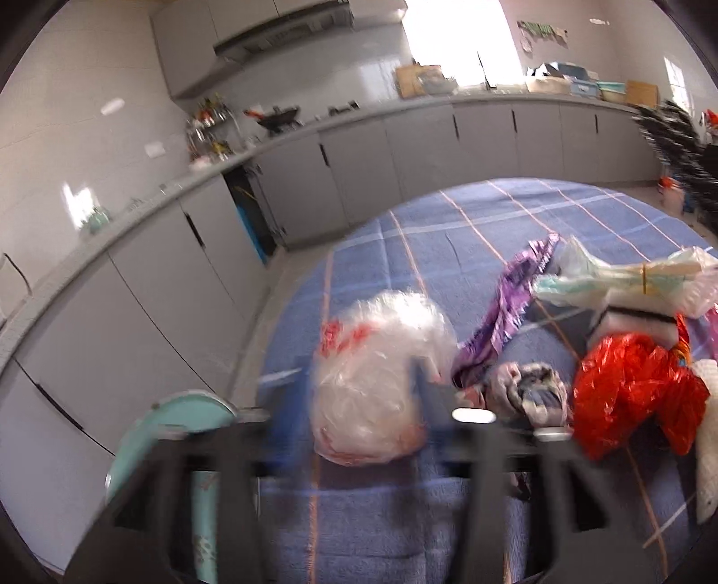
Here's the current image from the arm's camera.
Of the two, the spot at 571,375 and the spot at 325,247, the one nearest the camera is the spot at 571,375.
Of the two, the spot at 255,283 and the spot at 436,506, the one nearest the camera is the spot at 436,506.
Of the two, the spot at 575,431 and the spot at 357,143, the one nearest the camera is the spot at 575,431.
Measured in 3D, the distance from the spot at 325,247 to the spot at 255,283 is 0.6 meters.
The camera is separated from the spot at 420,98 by 1.3 meters.
